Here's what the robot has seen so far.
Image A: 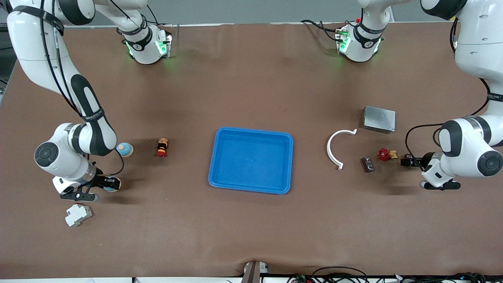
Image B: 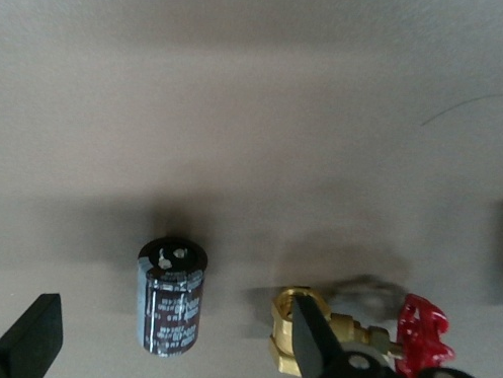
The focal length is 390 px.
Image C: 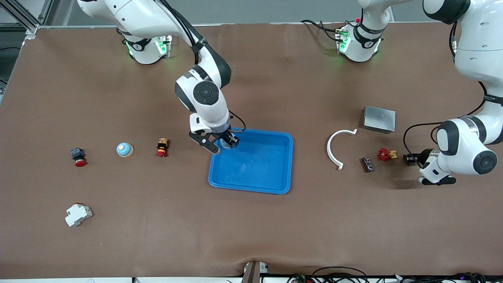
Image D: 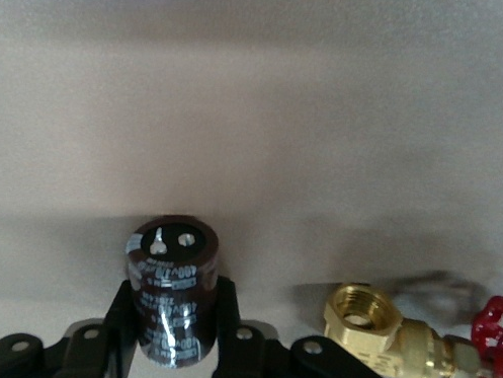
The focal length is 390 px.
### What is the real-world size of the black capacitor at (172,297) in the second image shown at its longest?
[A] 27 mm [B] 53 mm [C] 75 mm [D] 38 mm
[B] 53 mm

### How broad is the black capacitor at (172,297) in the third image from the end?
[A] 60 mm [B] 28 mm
[B] 28 mm

